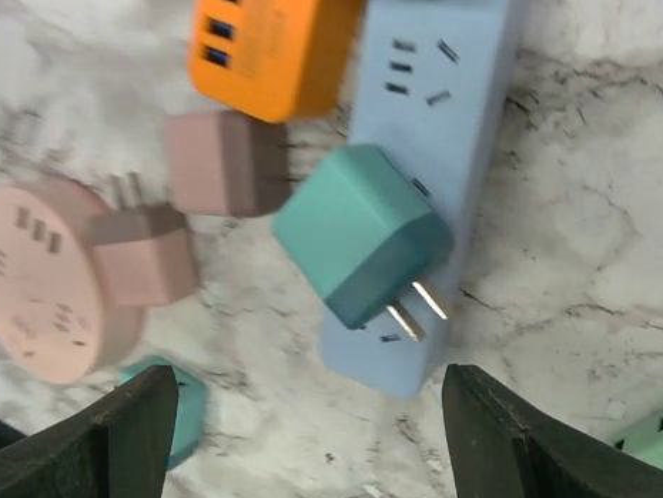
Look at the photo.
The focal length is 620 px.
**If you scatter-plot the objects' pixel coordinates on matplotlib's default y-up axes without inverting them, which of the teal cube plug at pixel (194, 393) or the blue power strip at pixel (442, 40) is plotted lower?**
the blue power strip

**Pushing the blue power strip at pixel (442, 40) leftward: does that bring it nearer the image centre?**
yes

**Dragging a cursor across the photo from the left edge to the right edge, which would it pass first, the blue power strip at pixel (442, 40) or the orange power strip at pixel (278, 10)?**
the orange power strip

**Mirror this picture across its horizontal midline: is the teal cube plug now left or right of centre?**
left

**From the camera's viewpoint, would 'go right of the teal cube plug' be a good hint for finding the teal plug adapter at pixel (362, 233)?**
yes

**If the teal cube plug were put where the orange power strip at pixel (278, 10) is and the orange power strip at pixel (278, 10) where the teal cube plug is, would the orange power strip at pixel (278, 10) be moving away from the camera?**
yes

